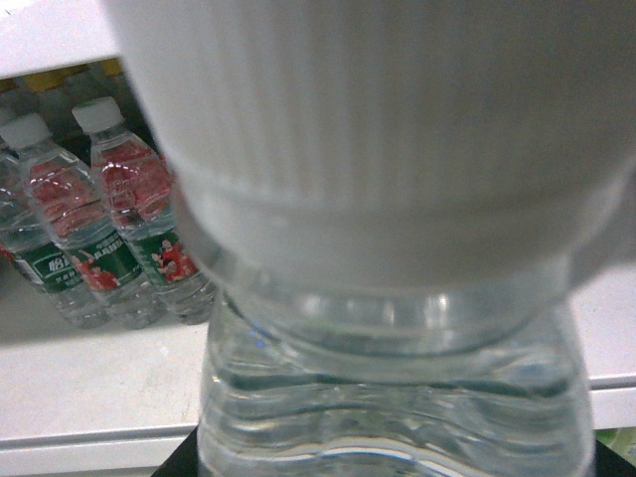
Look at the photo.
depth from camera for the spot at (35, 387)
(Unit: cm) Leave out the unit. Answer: 38.7
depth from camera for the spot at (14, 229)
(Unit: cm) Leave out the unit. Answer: 35.9
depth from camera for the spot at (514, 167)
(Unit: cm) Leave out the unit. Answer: 20.5
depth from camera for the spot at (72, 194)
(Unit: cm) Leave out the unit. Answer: 33.2
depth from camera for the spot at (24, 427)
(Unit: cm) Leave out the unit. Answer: 35.1
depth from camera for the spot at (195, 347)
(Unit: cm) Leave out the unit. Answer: 38.8
